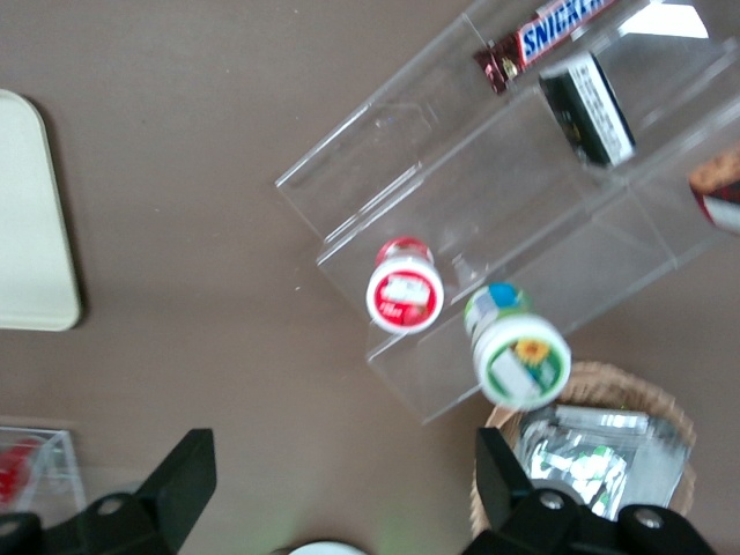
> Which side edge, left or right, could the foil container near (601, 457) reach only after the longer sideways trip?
left
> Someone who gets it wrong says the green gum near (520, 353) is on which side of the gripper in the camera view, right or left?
left
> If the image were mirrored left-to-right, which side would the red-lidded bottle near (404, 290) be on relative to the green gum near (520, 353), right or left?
right
